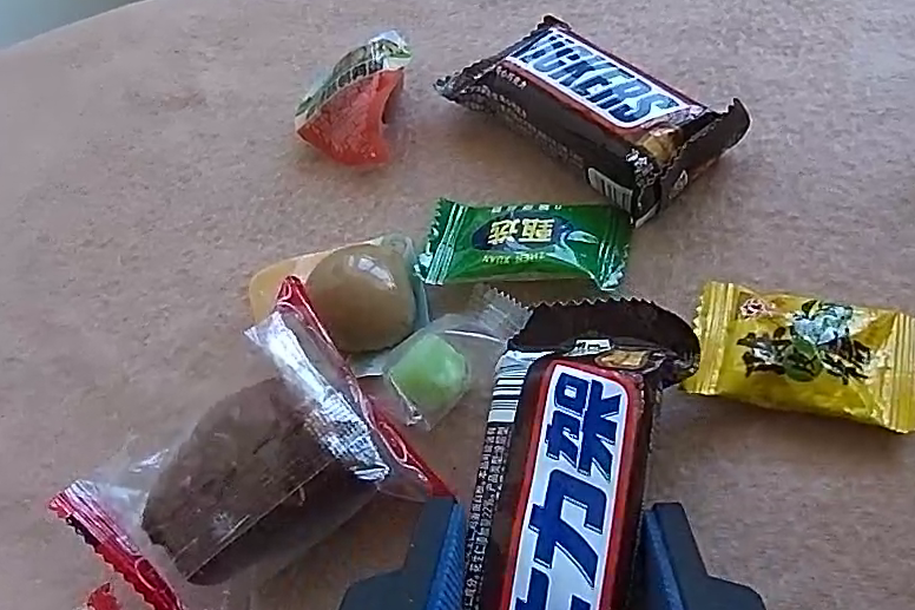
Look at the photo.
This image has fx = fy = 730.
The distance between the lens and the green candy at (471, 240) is 16 cm.
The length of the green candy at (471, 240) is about 5 cm.
